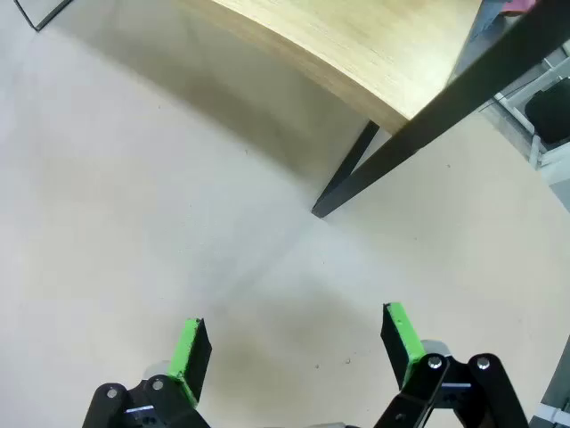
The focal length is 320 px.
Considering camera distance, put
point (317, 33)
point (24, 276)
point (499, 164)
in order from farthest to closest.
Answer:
point (499, 164), point (24, 276), point (317, 33)

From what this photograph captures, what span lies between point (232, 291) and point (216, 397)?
0.091 m

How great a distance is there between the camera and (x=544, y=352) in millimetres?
278

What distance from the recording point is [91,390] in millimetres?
215

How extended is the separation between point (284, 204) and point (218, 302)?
0.096 m

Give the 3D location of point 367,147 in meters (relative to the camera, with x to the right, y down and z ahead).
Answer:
(0.075, -0.067, 0.282)

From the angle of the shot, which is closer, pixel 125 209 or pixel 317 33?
pixel 317 33

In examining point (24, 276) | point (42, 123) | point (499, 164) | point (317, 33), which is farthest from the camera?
point (499, 164)

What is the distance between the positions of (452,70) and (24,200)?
0.343 meters

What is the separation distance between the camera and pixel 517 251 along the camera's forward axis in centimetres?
29.0

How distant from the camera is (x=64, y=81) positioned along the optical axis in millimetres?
253

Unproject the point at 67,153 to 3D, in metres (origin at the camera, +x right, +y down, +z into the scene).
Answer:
(-0.202, -0.062, 0.244)

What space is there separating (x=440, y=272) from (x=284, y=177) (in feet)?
0.551

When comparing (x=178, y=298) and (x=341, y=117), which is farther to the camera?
(x=341, y=117)

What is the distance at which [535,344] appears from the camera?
277 mm

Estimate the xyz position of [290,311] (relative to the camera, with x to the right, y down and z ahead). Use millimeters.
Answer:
(5, 73, 250)

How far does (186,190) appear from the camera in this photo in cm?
25.5

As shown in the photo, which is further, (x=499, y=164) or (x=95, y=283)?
(x=499, y=164)

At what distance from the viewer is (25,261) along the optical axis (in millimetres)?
223

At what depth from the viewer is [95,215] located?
0.241 meters

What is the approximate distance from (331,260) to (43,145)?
293 millimetres

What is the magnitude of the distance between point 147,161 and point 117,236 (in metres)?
0.068

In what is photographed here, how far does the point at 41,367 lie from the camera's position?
0.210 meters
